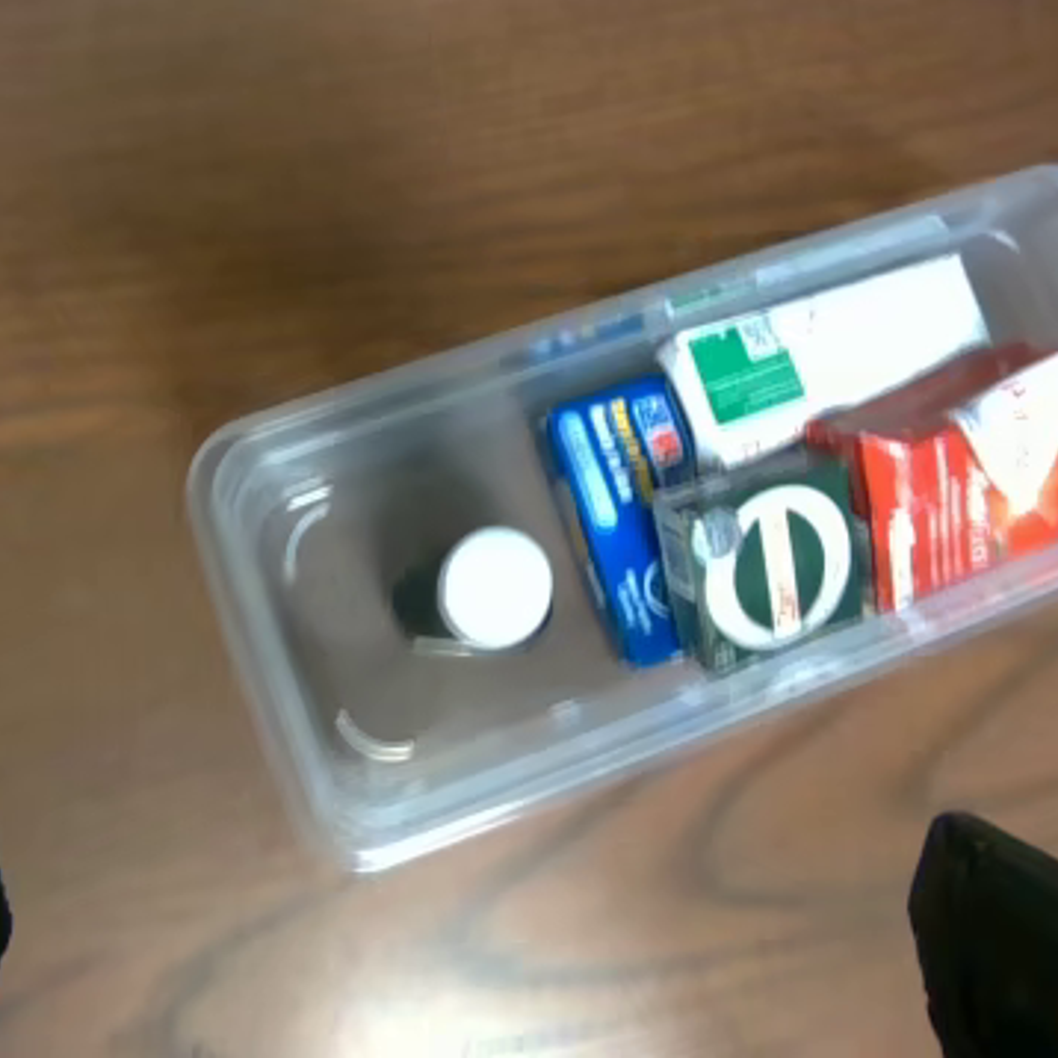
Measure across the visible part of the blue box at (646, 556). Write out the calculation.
Physical size ≈ 10.2 cm
Edge pixels: (605, 390), (671, 657)
Size in the image = √((671 - 605)² + (657 - 390)²) = 275 px
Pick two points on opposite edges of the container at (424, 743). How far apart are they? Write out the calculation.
Physical size ≈ 14.8 cm
Edge pixels: (626, 295), (787, 708)
Size in the image = √((787 - 626)² + (708 - 295)²) = 443 px
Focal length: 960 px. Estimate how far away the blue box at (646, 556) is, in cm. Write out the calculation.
Distance = focal length · physical size / size in the image = 960 · 10.2 / 275 = 35.6 cm
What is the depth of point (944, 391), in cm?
33.2
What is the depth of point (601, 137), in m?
0.416
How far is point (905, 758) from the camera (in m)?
0.387
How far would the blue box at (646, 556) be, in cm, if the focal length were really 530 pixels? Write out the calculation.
Distance = focal length · physical size / size in the image = 530 · 10.2 / 275 = 19.7 cm
